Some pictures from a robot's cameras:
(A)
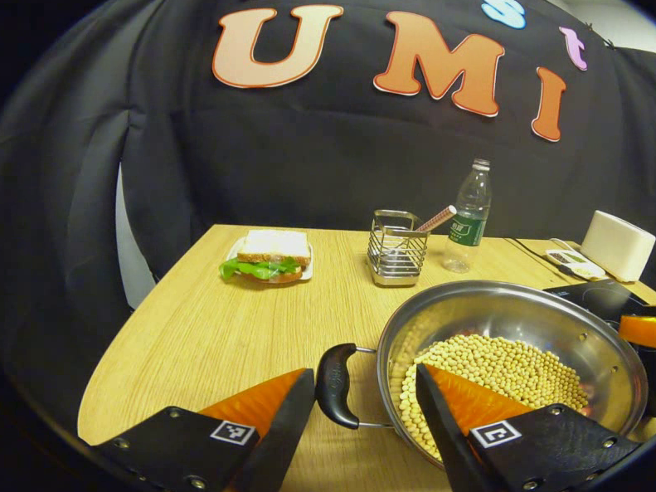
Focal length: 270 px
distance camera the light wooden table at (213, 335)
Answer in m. 0.274 metres
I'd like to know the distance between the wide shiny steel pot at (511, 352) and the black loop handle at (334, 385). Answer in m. 0.230 metres
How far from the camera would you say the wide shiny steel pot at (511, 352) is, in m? 0.230 metres
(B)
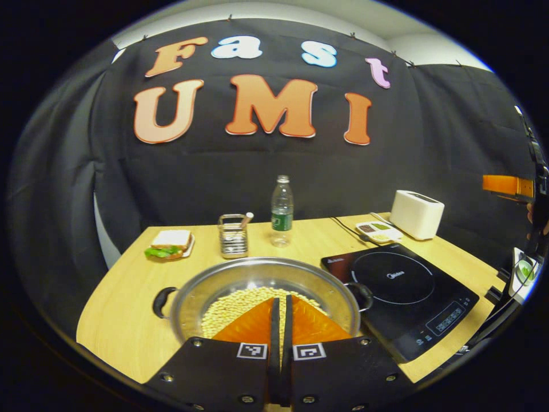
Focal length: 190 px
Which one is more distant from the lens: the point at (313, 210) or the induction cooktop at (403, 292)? the point at (313, 210)
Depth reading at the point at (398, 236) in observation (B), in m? 0.511 metres
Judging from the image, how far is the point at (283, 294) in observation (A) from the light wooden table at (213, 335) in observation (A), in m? 0.123 metres
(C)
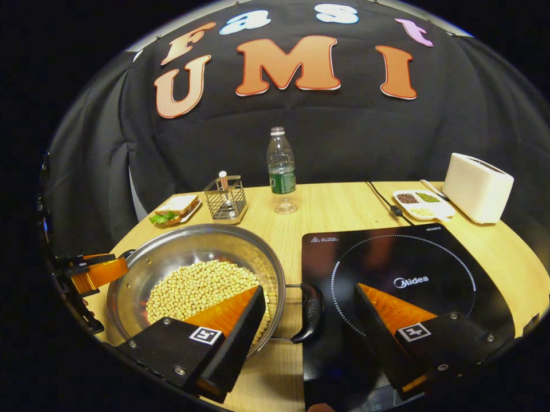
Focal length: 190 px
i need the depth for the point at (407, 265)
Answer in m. 0.181 metres
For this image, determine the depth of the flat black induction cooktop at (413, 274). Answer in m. 0.163 metres
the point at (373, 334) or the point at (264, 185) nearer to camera the point at (373, 334)
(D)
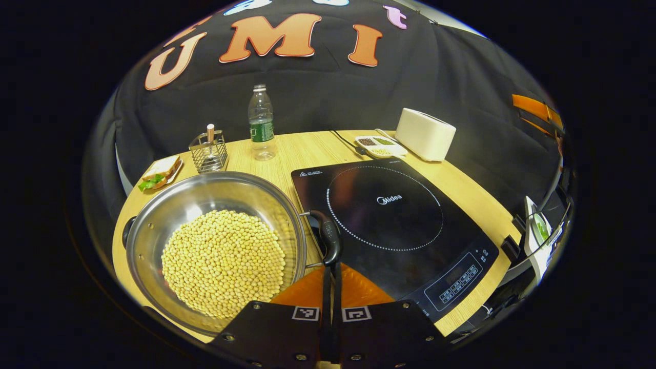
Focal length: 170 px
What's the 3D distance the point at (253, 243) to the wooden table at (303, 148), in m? 0.380 metres
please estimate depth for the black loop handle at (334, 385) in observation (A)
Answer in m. 0.141 metres
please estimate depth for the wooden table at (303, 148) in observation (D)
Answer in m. 0.500 metres
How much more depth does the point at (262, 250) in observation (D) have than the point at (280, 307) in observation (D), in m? 0.125 metres
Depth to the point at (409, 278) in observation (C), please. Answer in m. 0.161 metres
